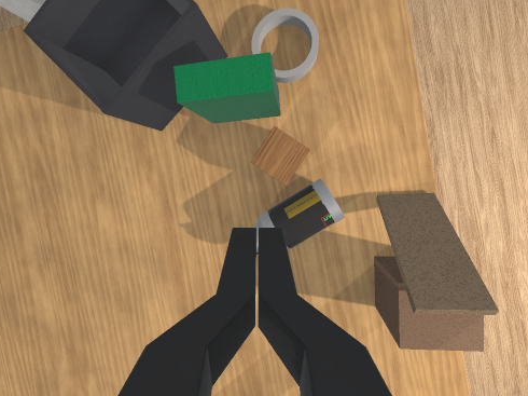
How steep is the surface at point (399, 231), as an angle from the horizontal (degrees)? 50
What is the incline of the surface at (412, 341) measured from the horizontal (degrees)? 0
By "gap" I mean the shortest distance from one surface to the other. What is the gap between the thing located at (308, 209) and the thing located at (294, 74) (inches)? 6
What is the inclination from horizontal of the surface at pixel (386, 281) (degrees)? 90
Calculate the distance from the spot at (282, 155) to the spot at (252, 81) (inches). 4
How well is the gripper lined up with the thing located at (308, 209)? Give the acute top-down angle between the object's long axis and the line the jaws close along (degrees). 33
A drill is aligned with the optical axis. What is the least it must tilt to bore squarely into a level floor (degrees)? 8
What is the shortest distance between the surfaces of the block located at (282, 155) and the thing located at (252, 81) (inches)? 1
